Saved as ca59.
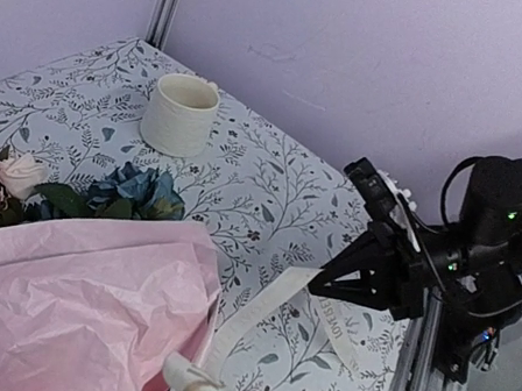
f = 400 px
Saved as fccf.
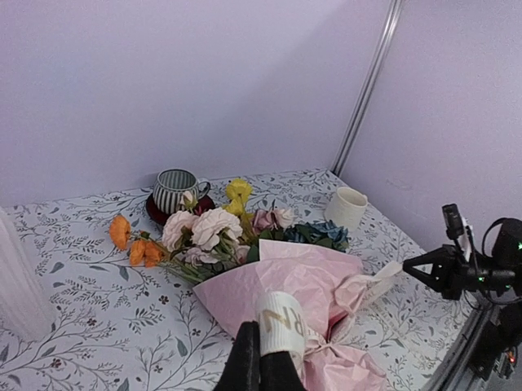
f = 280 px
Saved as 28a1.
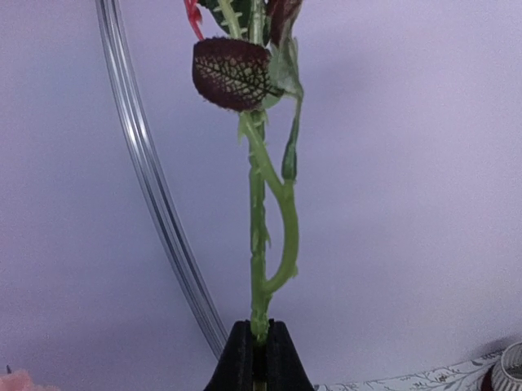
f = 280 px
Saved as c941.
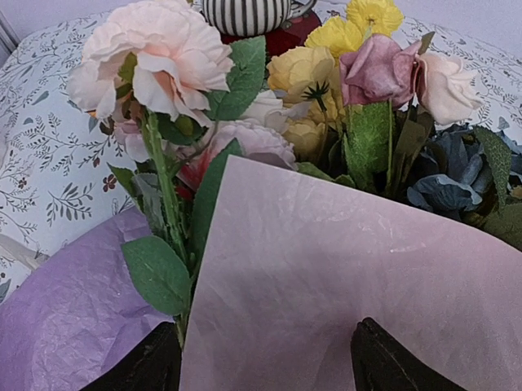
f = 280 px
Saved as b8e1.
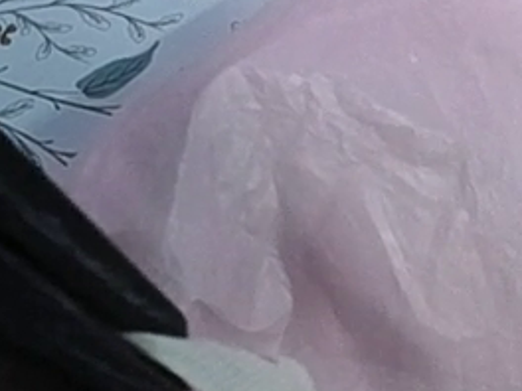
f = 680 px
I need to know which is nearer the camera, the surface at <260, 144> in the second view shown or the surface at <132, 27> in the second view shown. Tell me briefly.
The surface at <132, 27> in the second view shown.

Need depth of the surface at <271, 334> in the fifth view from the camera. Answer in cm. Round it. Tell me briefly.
Roughly 11 cm.

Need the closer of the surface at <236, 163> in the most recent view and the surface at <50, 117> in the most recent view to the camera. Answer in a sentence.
The surface at <236, 163> in the most recent view is closest.

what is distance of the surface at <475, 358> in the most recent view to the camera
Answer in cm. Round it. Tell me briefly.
Approximately 10 cm.

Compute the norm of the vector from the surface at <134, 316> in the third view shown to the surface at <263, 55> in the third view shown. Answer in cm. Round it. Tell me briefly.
approx 40 cm

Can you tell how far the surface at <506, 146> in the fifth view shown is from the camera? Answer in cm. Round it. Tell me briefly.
Around 10 cm.

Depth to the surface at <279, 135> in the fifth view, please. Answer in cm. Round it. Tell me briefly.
Estimated at 11 cm.

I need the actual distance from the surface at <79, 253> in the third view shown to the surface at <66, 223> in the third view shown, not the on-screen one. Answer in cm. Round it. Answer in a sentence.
I get 4 cm.

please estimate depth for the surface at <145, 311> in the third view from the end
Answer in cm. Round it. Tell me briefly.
Somewhere near 37 cm.

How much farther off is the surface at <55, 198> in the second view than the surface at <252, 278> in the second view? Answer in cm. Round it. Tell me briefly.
About 16 cm.

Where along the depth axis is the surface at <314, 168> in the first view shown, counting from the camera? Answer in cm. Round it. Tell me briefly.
Roughly 68 cm from the viewpoint.

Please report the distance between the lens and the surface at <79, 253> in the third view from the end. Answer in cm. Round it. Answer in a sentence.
It's about 29 cm away.

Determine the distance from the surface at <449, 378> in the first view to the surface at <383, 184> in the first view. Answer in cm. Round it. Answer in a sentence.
My estimate is 35 cm.

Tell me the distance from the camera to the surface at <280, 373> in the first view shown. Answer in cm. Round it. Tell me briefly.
Around 39 cm.

